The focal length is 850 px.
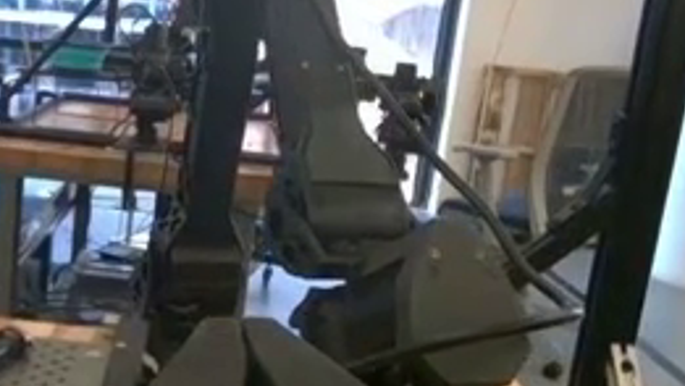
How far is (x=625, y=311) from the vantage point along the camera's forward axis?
758mm

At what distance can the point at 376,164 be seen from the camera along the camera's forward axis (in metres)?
0.50

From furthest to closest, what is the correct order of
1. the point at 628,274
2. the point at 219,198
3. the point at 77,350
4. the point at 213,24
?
the point at 628,274 > the point at 219,198 > the point at 213,24 > the point at 77,350

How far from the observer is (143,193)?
6.348 feet

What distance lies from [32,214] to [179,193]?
5.775ft

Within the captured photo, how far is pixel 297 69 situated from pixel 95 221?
9.279 ft

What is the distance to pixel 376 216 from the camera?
0.47 m

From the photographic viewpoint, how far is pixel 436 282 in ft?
1.32

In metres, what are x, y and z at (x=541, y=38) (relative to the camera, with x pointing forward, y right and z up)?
(4.351, 0.925, 0.742)

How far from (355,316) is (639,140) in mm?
387

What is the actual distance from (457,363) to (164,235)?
36.0 centimetres

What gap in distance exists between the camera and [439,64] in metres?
4.46

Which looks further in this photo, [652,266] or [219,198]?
[652,266]

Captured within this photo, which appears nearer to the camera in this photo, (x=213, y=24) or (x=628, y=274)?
(x=213, y=24)

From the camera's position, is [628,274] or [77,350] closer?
[77,350]

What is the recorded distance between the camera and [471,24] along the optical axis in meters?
4.35

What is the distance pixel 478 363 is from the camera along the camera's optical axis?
412mm

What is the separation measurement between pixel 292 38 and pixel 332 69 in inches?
1.23

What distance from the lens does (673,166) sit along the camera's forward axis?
2.437 feet

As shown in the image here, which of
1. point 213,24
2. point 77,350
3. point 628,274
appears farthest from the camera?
point 628,274

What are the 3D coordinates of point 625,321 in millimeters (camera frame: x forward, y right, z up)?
(759, 228, -107)

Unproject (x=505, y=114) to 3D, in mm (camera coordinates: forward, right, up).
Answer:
(4024, 700, 351)

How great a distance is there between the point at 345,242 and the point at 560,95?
3.40m
